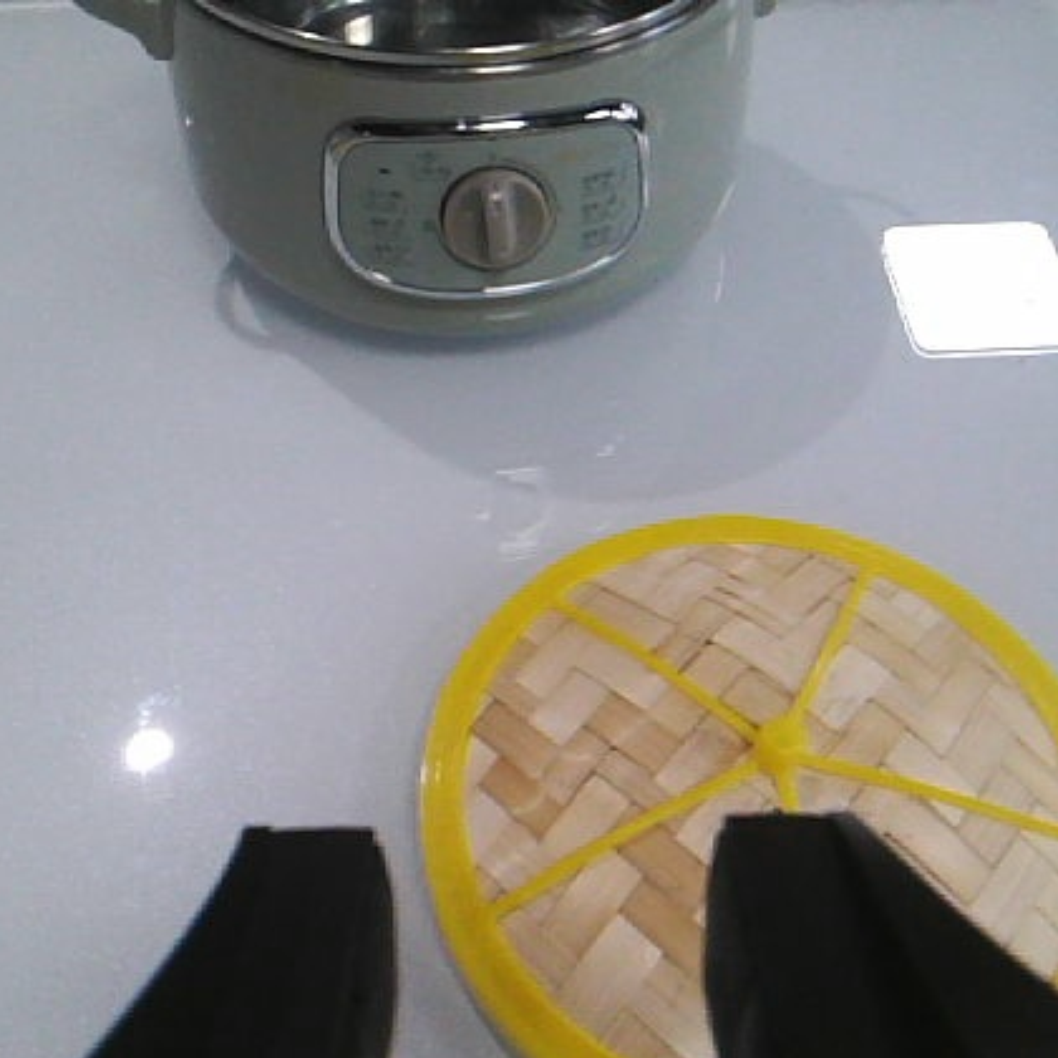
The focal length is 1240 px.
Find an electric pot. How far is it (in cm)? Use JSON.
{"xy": [432, 164], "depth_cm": 44.1}
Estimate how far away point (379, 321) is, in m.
0.51
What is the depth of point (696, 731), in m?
0.39
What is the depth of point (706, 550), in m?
0.45
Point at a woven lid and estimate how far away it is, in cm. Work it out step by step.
Location: (691, 673)
Edges: (452, 946), (1054, 680)
Size in the image = √((1054 − 452)² + (946 − 680)²) = 658 px
True size ≈ 22.0 cm
Distance = focal length × true size ÷ size in the image = 1240 × 22.0 ÷ 658 = 41.5 cm
